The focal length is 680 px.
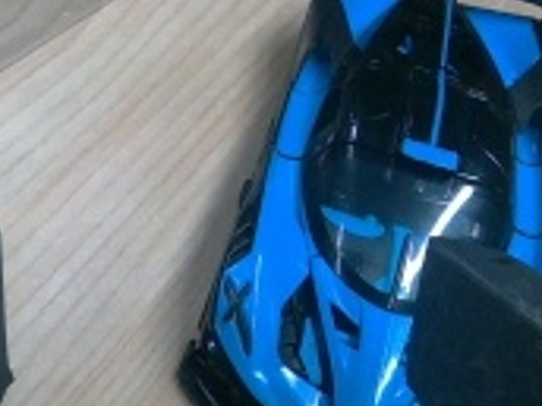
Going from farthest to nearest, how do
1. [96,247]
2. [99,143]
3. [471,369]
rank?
1. [99,143]
2. [96,247]
3. [471,369]

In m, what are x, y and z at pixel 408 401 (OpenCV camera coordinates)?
(0.023, 0.034, 0.119)

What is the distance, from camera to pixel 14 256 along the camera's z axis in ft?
0.476

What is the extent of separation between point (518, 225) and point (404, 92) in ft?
0.130

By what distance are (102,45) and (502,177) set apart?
0.377 feet

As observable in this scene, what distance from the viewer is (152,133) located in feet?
0.592

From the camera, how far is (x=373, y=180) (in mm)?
138

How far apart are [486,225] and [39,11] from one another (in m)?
0.141

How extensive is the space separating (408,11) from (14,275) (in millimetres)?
116

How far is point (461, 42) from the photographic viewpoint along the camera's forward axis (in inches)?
7.04

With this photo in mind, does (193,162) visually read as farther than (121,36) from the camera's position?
No

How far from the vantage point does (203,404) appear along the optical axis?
0.134 metres

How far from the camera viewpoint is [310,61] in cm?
17.0

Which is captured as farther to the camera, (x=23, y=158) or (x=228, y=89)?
(x=228, y=89)

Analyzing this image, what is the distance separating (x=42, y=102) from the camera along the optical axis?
0.583ft

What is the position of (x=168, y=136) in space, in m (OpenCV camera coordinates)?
(-0.028, -0.018, 0.181)

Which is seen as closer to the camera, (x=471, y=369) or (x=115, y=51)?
(x=471, y=369)

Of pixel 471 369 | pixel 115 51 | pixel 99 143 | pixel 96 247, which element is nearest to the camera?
pixel 471 369

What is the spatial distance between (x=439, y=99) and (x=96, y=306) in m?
0.088

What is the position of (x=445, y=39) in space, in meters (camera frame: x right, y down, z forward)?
(0.040, -0.039, 0.177)

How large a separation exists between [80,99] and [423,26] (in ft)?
0.291

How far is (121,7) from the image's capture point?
212 mm

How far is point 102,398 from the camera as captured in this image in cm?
13.0
